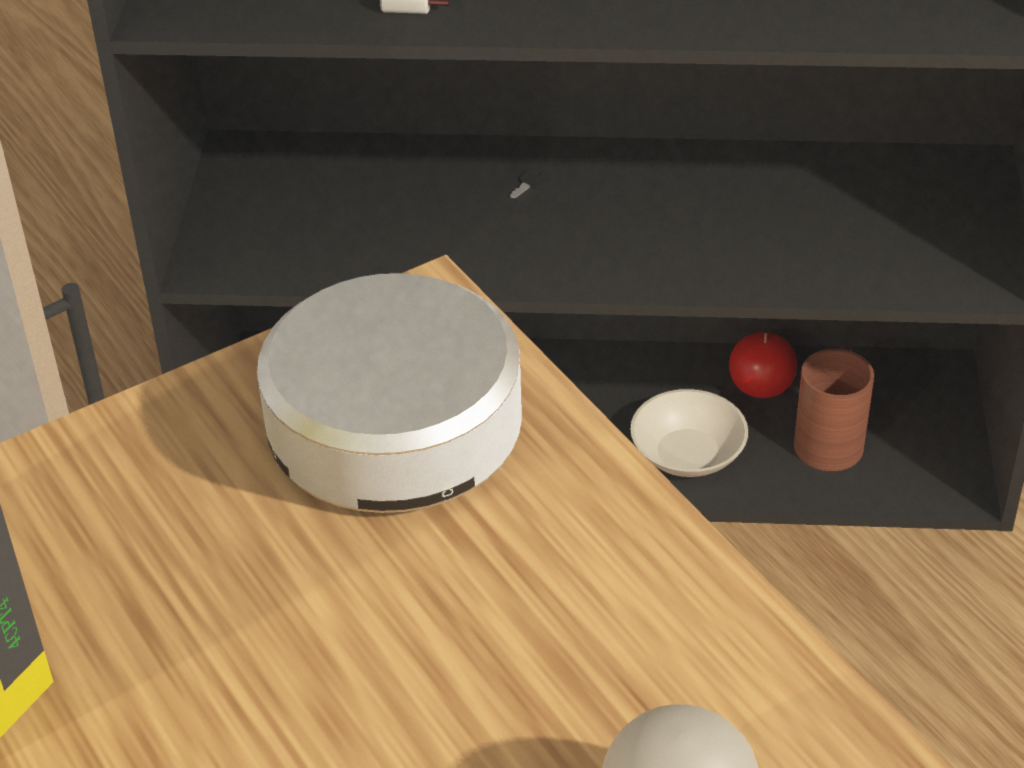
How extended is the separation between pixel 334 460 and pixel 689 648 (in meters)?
0.124

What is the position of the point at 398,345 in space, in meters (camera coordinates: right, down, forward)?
(-0.037, -0.012, 0.629)

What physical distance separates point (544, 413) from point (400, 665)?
0.115 m

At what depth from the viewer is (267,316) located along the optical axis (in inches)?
77.76

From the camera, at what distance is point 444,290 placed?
0.649 m

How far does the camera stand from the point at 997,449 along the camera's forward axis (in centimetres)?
180.5

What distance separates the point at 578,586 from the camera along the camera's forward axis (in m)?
0.599

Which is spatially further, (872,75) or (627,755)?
(872,75)

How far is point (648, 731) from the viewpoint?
0.509 m

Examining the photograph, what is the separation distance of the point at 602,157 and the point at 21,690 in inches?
49.80

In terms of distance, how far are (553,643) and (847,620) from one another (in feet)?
3.836

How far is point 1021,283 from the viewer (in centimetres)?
163.2

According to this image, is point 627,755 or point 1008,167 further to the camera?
point 1008,167

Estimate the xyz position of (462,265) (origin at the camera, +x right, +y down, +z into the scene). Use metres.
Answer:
(-0.042, -0.101, 1.666)

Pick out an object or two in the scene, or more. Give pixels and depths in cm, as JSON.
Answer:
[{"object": "can", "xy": [391, 392], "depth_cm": 61.3}]

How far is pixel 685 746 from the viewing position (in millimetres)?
503

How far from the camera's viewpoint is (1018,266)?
5.406 ft

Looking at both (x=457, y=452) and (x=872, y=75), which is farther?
(x=872, y=75)
